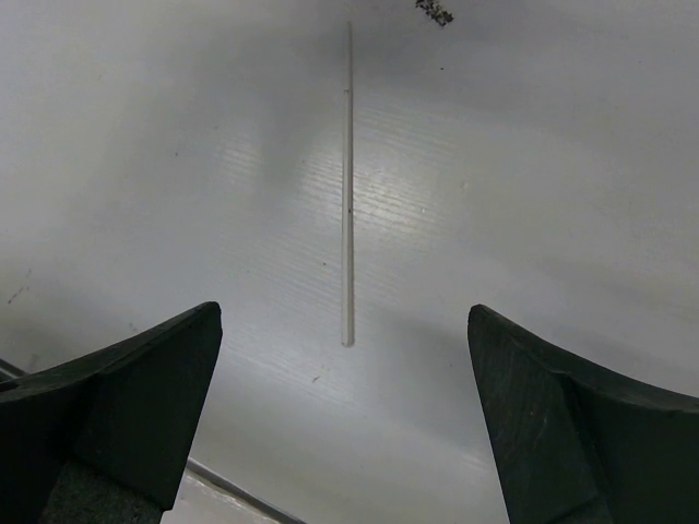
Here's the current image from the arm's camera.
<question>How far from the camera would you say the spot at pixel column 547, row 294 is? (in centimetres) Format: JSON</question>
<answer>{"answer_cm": 28.1}</answer>
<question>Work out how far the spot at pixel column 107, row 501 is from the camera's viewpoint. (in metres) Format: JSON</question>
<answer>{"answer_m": 0.084}</answer>
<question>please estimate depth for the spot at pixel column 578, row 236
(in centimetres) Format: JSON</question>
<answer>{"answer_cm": 27.6}</answer>
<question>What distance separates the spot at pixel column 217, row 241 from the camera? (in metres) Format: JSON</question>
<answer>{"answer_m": 0.336}</answer>
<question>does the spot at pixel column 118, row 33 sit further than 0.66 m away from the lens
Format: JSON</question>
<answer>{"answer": false}</answer>
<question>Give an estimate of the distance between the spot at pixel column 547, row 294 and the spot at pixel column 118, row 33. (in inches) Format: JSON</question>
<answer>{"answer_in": 15.5}</answer>
